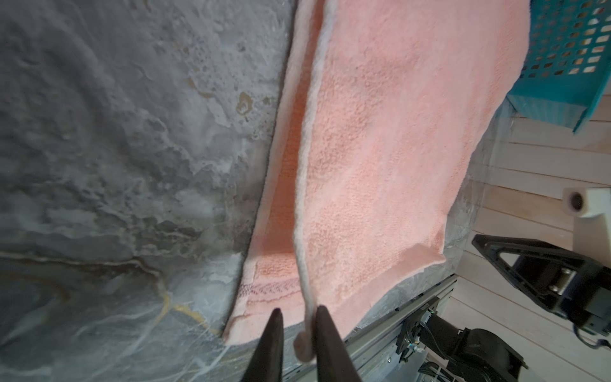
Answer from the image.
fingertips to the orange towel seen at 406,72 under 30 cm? Yes
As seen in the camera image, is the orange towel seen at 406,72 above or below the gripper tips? Above
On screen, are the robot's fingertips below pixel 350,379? No
